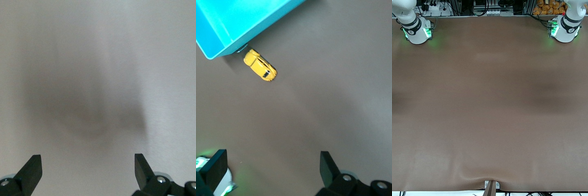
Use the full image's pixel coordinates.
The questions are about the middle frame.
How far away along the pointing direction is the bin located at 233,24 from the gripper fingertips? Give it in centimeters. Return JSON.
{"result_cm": 32.3}

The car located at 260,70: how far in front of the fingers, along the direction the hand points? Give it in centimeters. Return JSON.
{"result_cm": 30.0}

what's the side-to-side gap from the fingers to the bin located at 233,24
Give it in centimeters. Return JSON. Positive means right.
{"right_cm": -13.8}

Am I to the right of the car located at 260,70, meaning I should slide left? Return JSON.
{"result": true}

